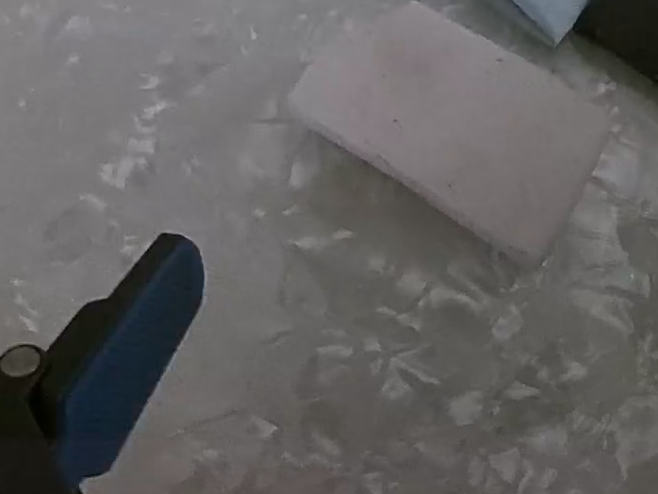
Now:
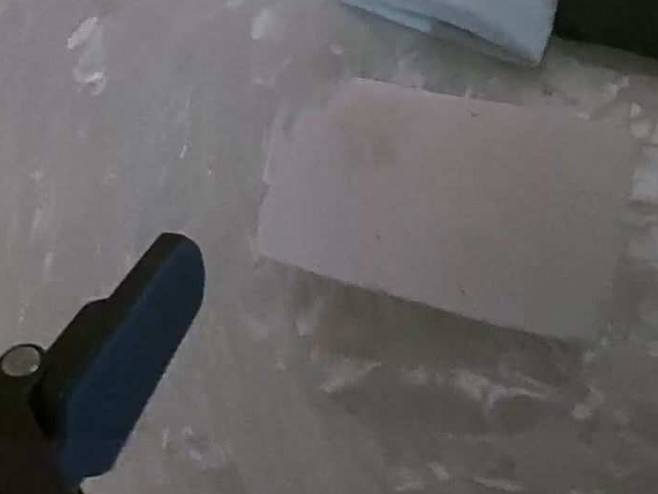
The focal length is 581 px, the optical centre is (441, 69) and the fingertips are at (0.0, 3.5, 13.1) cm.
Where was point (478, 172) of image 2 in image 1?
[484, 108]
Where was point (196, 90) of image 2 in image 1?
out of view
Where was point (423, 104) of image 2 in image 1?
[462, 39]
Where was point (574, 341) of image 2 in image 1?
[522, 262]
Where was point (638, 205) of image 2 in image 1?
[596, 181]
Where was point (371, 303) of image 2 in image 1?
[361, 180]
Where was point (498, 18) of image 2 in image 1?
[537, 1]
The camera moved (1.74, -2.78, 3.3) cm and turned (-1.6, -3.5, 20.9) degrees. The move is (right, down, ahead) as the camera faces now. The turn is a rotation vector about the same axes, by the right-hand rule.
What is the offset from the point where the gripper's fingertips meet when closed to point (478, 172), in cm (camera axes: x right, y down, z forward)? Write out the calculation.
Match in image 1: (484, 108)
Lens distortion: small
With the camera's turn undone = (484, 108) rotated by (1.6, 3.5, -20.9) degrees = (527, 68)
Shift in y = 68 - 172 = -104 px
Pixels from centre = 68 - 69 = -1 px
Depth = (focal length * move down - pixels from centre * move ahead) / shift = (581 * (-2.78) - (-1) * 3.3) / (-104) = (-1615.18 - (-3.3)) / (-104) = -1611.88 / (-104) = 15.5 cm
Right of the camera = (x - centre x) * depth / focal length = (478 - 441) * 15.5 / 581 = 1.0 cm
Down from the camera = (y - centre y) * depth / focal length = (172 - 69) * 15.5 / 581 = 2.7 cm
From the fingertips = (right, down, depth) - fingertips = (1.0, 2.7, 15.5) - (0.0, 3.5, 13.1) = (1.0, -0.8, 2.4) cm
Would closing now pinch that exact spot? no
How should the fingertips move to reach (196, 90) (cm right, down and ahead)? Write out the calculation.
Match in image 1: out of view, so can't triangulate
Depth by eye: about 18.4 cm
Right of the camera: about -8.3 cm
Down from the camera: about 0.7 cm
From the fingertips = (right, down, depth) - fingertips = (-8.3, 0.7, 18.4) - (0.0, 3.5, 13.1) = (-8.3, -2.8, 5.3) cm
Would closing now pinch that exact spot? no
